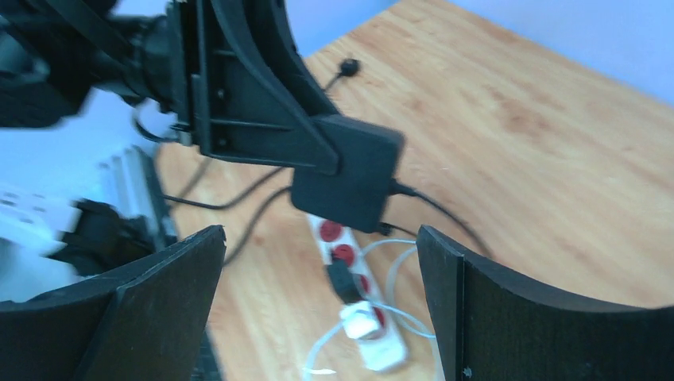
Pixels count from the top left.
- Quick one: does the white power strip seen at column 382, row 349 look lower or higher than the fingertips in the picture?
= lower
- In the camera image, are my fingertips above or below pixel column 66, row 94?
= below
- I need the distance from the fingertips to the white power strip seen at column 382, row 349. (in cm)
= 28.3
